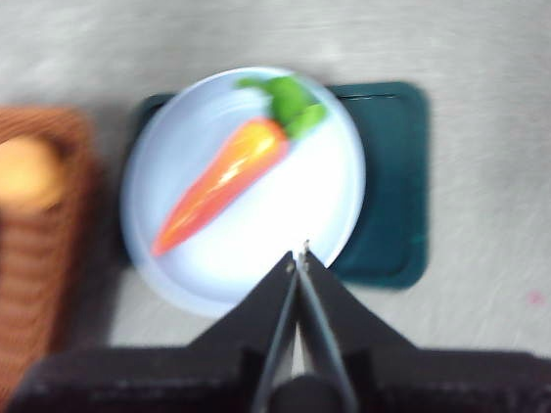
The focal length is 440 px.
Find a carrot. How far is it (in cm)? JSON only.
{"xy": [256, 146], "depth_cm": 32.5}
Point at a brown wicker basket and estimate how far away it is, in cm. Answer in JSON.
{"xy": [37, 247], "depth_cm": 40.7}
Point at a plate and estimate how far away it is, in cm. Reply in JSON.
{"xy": [308, 197], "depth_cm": 34.1}
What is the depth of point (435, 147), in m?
0.330
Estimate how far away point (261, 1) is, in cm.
40.6
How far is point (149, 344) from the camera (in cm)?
36.3
